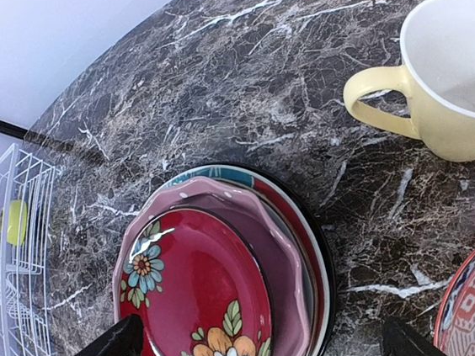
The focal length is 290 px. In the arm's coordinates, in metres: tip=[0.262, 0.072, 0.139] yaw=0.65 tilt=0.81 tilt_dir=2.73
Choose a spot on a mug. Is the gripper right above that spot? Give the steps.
Mug: at (466, 77)
Spot straight below the gripper: (328, 299)
Offset right in the image ~ 0.117 m
Offset up in the image ~ 0.147 m
Image right, in the arm's axes = (cos(yaw), sin(yaw)) = (cos(0.65), sin(0.65)) = (0.796, 0.605)
Image up, in the arm's axes = (-sin(yaw), cos(yaw)) = (-0.605, 0.796)
Move = offset right * image right + offset up * image up = 0.117 * (0.796, 0.605) + 0.147 * (-0.605, 0.796) = (0.004, 0.188) m
New position = tip + move = (0.262, 0.072) + (0.004, 0.188) = (0.266, 0.260) m
Length of the move = sqrt(0.004**2 + 0.188**2) = 0.188 m
Lined up (within 0.02 m)? 0.188 >= 0.02, so no
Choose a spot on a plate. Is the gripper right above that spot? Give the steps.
Plate: at (191, 279)
Spot straight below the gripper: (328, 299)
Offset right in the image ~ -0.099 m
Offset up in the image ~ 0.011 m
Image right, in the arm's axes = (cos(yaw), sin(yaw)) = (cos(0.65), sin(0.65)) = (0.796, 0.605)
Image up, in the arm's axes = (-sin(yaw), cos(yaw)) = (-0.605, 0.796)
Move = offset right * image right + offset up * image up = -0.099 * (0.796, 0.605) + 0.011 * (-0.605, 0.796) = (-0.085, -0.051) m
New position = tip + move = (0.262, 0.072) + (-0.085, -0.051) = (0.177, 0.021) m
Length of the move = sqrt((-0.085)**2 + (-0.051)**2) = 0.099 m
Lined up (within 0.02 m)? 0.099 >= 0.02, so no
